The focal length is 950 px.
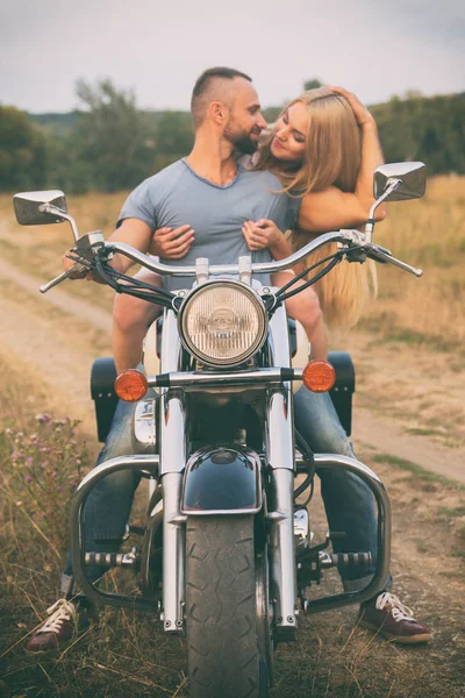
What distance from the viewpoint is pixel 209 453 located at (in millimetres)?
2633

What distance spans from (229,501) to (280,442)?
280mm

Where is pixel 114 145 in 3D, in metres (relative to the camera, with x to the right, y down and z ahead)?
(-5.36, -9.22, 43.22)

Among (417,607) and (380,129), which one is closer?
(417,607)

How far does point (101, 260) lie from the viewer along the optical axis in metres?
2.91

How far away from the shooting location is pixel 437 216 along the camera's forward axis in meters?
16.0

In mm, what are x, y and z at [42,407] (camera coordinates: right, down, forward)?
(-1378, 426, 6895)

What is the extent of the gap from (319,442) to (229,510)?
100 centimetres

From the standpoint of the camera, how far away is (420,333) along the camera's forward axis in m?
8.77

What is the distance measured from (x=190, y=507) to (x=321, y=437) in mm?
1013

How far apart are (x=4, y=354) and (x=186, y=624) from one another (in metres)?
6.68

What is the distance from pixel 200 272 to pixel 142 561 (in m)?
0.89

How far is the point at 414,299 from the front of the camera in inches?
381

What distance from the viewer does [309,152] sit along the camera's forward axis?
387cm

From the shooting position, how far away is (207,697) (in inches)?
95.4

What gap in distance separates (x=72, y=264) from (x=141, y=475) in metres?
0.85

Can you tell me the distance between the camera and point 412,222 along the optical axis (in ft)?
50.6

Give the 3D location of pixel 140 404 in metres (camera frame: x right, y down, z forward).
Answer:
(-0.28, 0.17, 2.93)

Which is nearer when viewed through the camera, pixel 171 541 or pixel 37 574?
pixel 171 541

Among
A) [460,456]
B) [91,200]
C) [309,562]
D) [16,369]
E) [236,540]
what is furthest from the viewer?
[91,200]

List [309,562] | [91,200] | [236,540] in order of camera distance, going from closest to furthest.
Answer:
[236,540]
[309,562]
[91,200]

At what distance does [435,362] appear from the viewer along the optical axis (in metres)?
7.81
